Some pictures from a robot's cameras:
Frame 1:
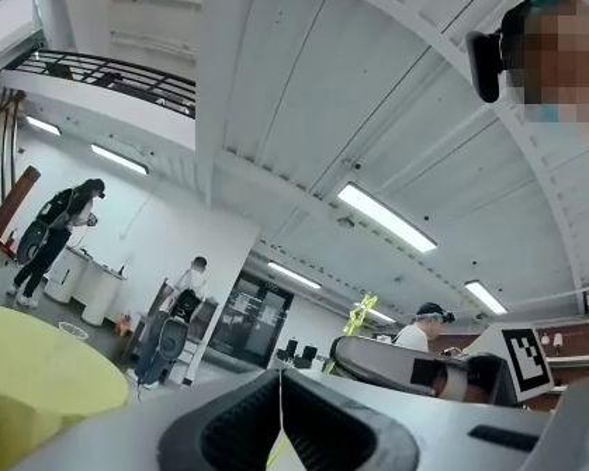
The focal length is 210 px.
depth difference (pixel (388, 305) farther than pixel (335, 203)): 6.9 feet
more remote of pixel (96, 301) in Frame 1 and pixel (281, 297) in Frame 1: pixel (281, 297) in Frame 1
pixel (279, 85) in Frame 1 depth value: 5.3 feet
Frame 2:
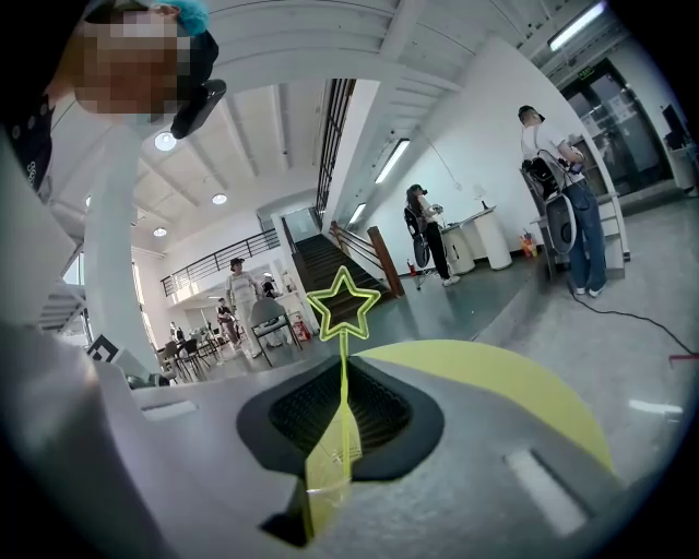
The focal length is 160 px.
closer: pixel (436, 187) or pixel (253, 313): pixel (253, 313)
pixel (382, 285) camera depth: 9.5 feet
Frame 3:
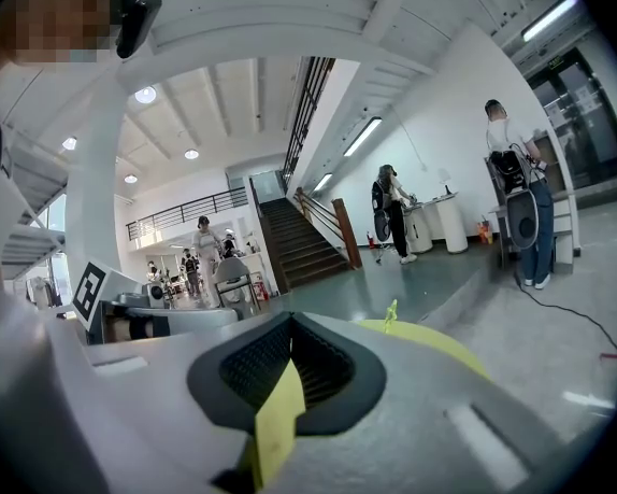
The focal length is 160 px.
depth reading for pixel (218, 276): 5.7 feet
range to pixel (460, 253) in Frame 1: 8.1 feet
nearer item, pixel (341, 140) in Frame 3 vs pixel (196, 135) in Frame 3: pixel (341, 140) in Frame 3
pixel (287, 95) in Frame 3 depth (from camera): 14.8 feet
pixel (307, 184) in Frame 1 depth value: 8.3 feet
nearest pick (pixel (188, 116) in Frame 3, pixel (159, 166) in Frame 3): pixel (188, 116) in Frame 3
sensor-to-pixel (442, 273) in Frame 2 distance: 6.9 feet
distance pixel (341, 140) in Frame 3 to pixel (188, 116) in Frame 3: 18.6 feet
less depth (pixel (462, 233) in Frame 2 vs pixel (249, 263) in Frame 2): pixel (462, 233) in Frame 2
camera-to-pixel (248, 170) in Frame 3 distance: 22.7 feet
